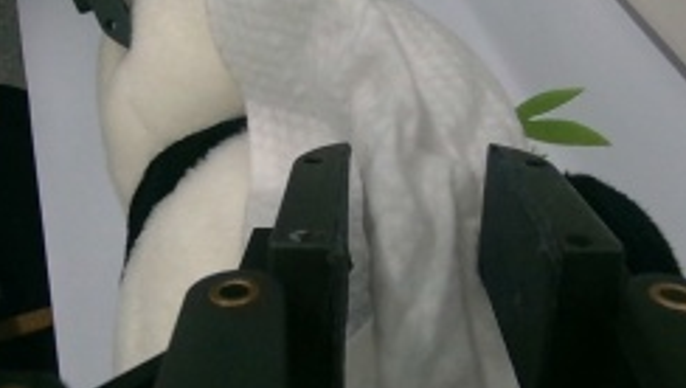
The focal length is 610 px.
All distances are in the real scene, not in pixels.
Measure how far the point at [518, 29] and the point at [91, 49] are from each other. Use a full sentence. The distance of the point at [518, 29] from the point at [91, 49] is about 0.247 m.
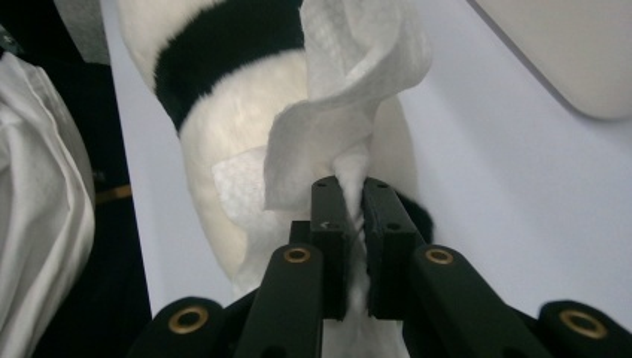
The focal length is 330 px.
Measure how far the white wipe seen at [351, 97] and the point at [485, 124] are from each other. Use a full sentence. The distance of the white wipe seen at [351, 97] from the point at [485, 124] is about 0.201 m.
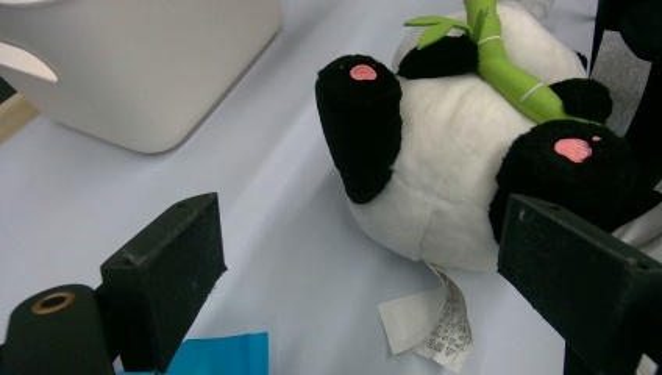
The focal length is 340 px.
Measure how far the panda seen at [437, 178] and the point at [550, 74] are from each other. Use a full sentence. The distance of the panda seen at [437, 178] from the point at [550, 74] is about 0.112 m.
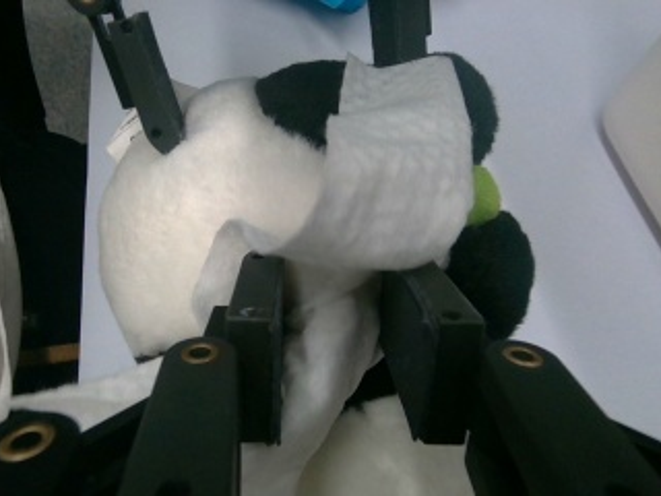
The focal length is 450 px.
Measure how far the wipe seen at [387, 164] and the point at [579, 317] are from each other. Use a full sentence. The distance of the wipe seen at [387, 164] from the point at [579, 317] is about 0.225 m.
